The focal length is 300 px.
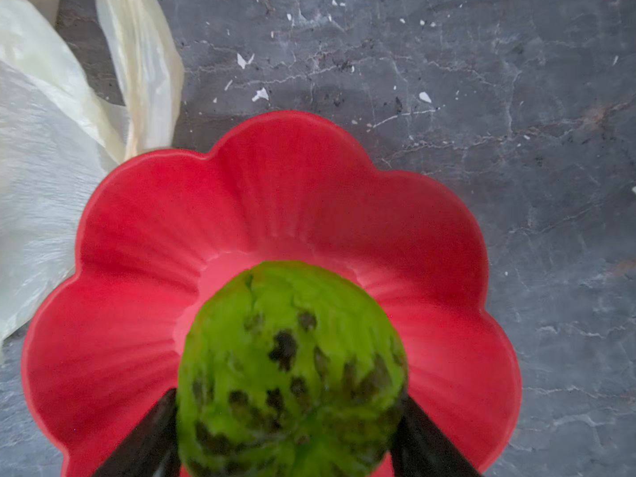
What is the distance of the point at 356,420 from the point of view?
0.080 metres

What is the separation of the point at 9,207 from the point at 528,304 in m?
0.360

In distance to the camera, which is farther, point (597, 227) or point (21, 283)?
point (597, 227)

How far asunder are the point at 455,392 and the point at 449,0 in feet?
0.783

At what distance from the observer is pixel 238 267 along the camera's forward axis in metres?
0.200

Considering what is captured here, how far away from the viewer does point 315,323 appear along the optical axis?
0.080 m

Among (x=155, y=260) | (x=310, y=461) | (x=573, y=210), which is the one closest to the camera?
(x=310, y=461)

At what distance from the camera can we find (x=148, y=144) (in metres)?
0.141

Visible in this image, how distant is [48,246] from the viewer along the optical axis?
0.184 m

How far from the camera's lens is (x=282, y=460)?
0.080 metres

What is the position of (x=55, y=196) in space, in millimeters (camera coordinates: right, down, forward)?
(-176, -26, 183)

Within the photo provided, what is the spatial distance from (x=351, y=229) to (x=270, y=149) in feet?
0.225

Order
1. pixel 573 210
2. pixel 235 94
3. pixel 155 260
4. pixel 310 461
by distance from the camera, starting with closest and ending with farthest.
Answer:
pixel 310 461 < pixel 155 260 < pixel 235 94 < pixel 573 210

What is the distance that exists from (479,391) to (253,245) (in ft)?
0.513

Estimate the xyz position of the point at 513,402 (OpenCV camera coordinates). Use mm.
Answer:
(103, 81, 171)

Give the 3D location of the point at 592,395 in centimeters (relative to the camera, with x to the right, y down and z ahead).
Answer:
(19.3, 10.4, 23.4)

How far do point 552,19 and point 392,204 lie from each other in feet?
0.583

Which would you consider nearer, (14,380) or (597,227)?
(14,380)

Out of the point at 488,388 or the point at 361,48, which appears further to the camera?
the point at 361,48

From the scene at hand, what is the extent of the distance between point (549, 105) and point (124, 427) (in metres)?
0.336

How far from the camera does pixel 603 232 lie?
230 millimetres

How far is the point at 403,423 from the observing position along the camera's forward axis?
0.274 ft

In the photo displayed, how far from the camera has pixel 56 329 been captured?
14.4 cm
